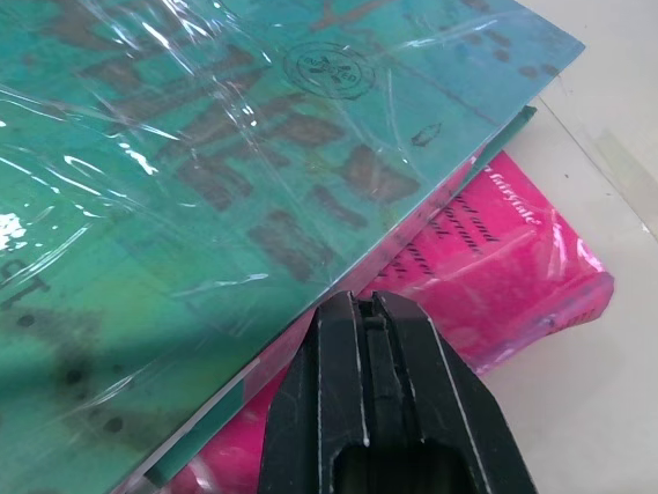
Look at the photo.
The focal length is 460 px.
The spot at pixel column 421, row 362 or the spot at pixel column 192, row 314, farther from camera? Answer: The spot at pixel column 192, row 314
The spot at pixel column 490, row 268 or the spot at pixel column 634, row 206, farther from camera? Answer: The spot at pixel column 634, row 206
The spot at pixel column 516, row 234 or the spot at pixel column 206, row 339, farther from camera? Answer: The spot at pixel column 516, row 234
